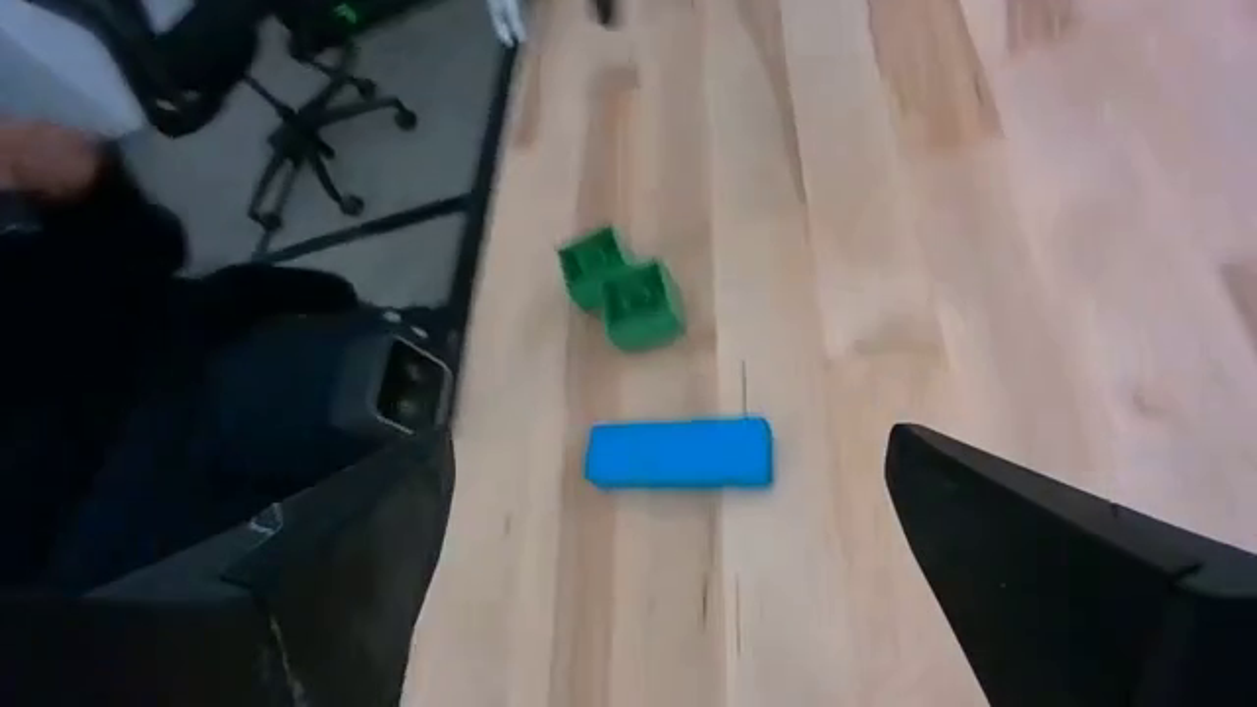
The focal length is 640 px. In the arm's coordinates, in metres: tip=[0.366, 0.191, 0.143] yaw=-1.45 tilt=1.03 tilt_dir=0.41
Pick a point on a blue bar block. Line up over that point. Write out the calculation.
Blue bar block: at (710, 452)
Going straight down, the gripper lands at: (840, 620)
Error right in the picture ≈ -0.034 m
Error up in the picture ≈ 0.061 m
Picture right, in the arm's axes = (cos(yaw), sin(yaw)) = (cos(-1.45), sin(-1.45)) = (0.121, -0.993)
Picture up, in the arm's axes = (-sin(yaw), cos(yaw)) = (0.993, 0.121)
Move = error right × picture right + error up × picture up = -0.034 × (0.121, -0.993) + 0.061 × (0.993, 0.121) = (0.056, 0.041) m
Goal = tip + move = (0.366, 0.191) + (0.056, 0.041) = (0.422, 0.232) m
Distance to move = √(0.056² + 0.041²) = 0.069 m
Lined up already (within 0.02 m)? 0.069 ≥ 0.02, so no
